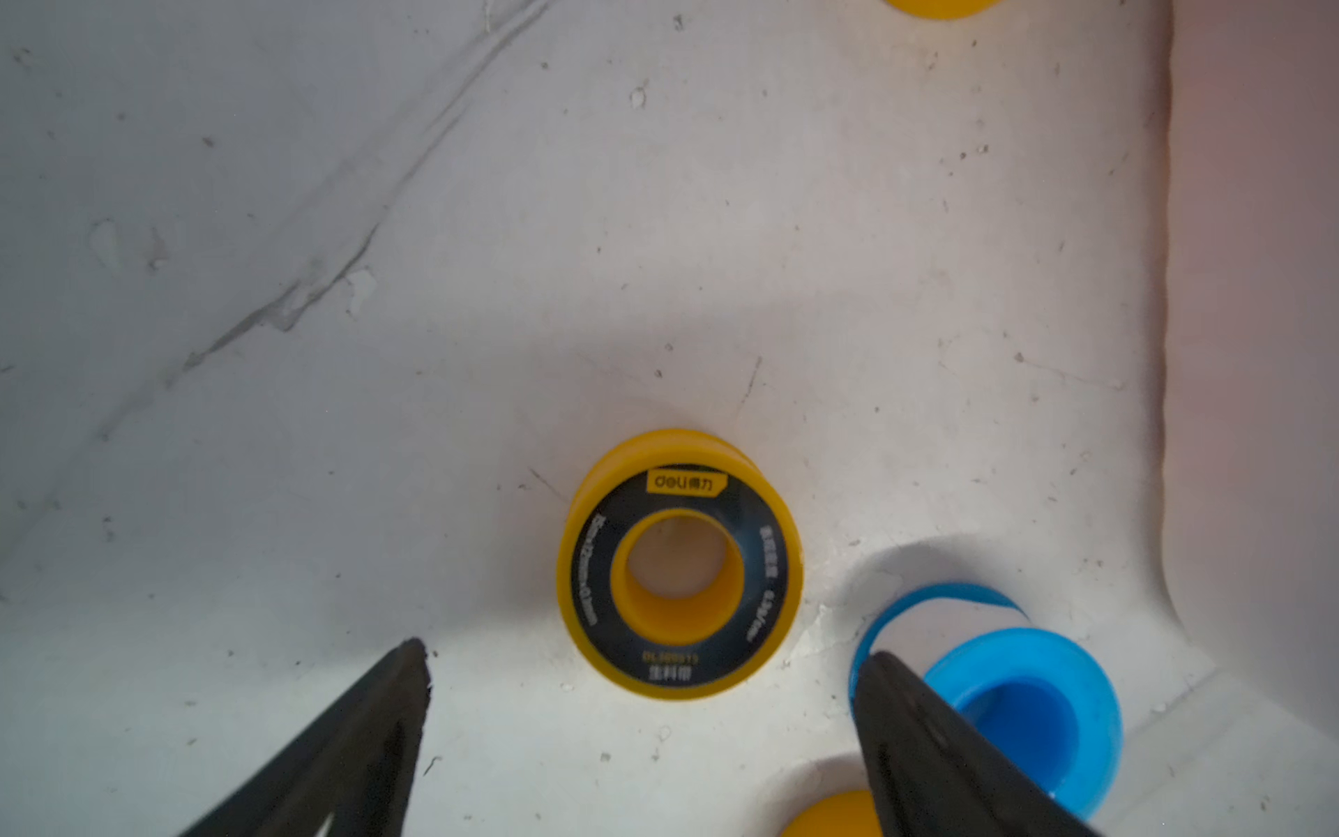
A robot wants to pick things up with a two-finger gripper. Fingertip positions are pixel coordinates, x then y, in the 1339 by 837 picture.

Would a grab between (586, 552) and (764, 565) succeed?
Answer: No

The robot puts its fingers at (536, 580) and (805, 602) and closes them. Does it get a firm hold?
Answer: Yes

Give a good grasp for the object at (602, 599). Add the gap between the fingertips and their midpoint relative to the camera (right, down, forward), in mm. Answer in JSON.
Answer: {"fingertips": [[523, 591], [826, 513]], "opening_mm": 77, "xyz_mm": [4, 32, 116]}

